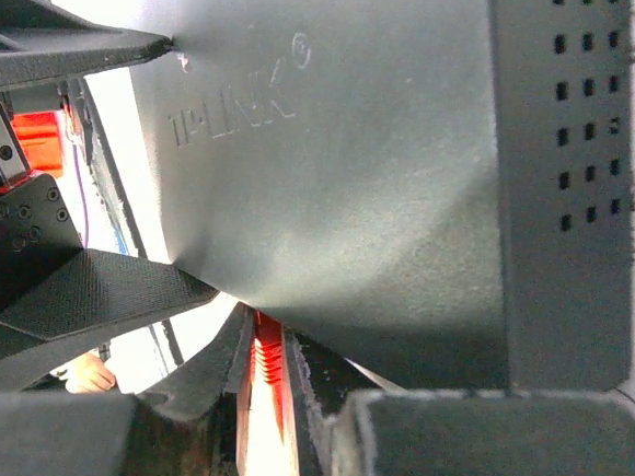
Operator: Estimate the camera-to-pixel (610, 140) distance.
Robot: 0.061 meters
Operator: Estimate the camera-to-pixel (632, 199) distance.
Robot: 0.065 meters
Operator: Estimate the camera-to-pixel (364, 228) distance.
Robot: 0.073 meters
